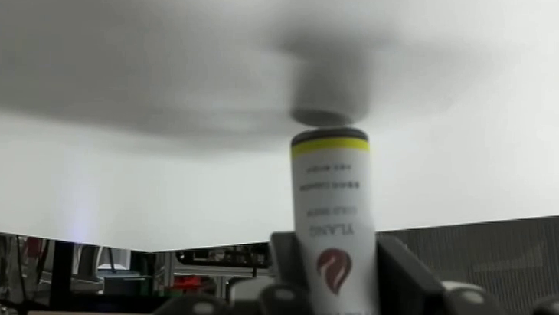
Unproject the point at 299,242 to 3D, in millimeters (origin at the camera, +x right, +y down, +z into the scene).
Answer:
(5, 24, 157)

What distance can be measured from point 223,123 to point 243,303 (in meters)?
0.069

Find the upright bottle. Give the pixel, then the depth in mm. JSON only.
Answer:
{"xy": [333, 205], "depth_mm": 157}

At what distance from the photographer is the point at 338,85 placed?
0.153 metres

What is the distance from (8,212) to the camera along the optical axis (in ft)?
1.055

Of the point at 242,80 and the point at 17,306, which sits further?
the point at 17,306

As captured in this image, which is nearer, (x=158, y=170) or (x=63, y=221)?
(x=158, y=170)

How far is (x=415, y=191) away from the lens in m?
0.267

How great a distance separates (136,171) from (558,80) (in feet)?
0.518

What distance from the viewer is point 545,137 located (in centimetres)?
19.4

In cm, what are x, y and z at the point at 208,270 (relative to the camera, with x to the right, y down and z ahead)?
(-34.9, 55.4, 270.8)

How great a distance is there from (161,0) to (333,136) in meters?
0.067

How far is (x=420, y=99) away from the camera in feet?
0.531

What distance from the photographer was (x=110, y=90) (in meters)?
0.154

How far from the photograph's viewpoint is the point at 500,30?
12.6cm

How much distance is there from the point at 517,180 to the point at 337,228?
0.411ft

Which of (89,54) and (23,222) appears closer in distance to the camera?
(89,54)

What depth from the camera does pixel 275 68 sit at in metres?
0.142
